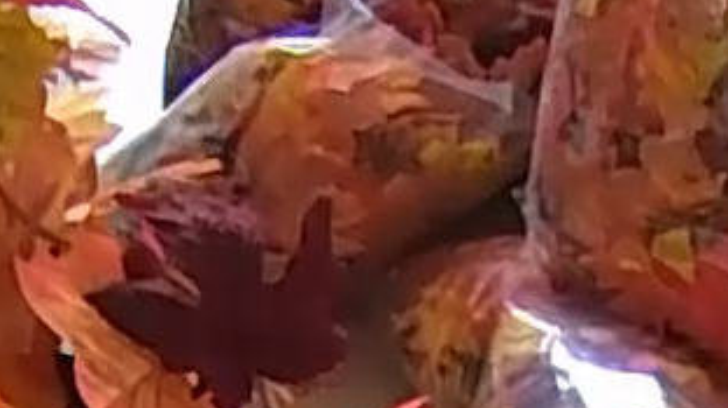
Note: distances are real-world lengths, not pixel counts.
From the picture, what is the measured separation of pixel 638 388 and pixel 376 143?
15.05 inches

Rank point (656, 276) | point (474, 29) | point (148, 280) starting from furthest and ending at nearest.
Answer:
point (474, 29) → point (656, 276) → point (148, 280)

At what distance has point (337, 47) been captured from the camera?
52.27 inches

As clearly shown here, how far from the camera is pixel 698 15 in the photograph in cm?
108.5

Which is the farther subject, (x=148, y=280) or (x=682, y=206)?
(x=682, y=206)

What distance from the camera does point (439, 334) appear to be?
1.277 meters

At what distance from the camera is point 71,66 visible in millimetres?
1895

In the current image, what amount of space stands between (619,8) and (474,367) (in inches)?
12.33

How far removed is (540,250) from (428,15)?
326 millimetres

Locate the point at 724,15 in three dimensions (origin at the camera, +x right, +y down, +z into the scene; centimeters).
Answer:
(25.7, -13.4, 108.8)

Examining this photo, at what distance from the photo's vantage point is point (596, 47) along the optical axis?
45.98 inches

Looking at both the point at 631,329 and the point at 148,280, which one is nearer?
the point at 148,280

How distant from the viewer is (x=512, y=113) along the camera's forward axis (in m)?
1.362

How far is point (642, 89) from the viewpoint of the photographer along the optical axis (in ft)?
3.665

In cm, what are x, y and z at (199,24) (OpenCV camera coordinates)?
(-17.0, -18.6, 160.0)

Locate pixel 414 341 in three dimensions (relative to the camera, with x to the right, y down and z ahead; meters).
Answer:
(0.044, 0.119, 1.347)

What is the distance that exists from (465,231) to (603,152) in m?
0.272

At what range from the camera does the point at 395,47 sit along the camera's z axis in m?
1.335

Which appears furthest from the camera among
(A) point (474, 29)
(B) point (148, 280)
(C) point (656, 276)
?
(A) point (474, 29)

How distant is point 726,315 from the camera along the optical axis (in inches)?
44.45

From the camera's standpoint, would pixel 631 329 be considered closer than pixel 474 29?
Yes

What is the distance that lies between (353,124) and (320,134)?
3.1cm

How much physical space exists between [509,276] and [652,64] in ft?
0.776
